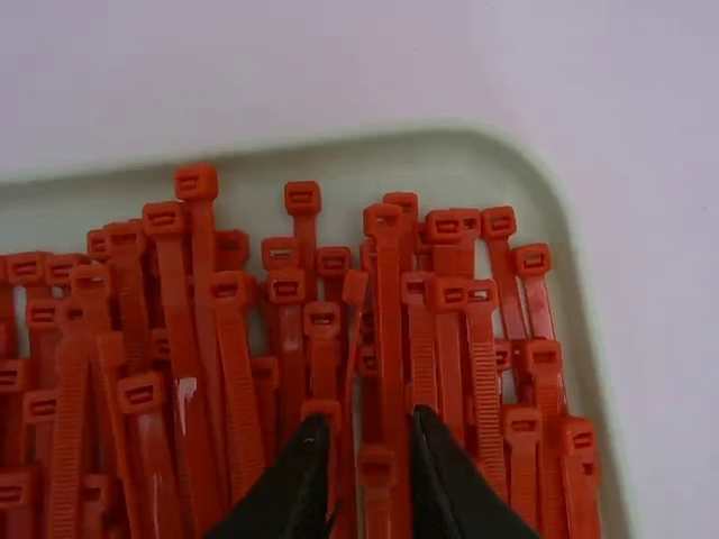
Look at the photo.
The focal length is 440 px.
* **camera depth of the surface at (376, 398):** 11.0 centimetres
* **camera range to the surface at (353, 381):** 11.0 centimetres
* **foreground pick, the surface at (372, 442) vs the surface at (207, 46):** The surface at (372, 442)
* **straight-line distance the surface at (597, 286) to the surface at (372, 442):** 7.7 centimetres
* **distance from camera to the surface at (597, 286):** 12.6 centimetres
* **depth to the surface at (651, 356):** 12.4 centimetres
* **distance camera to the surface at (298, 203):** 11.8 centimetres
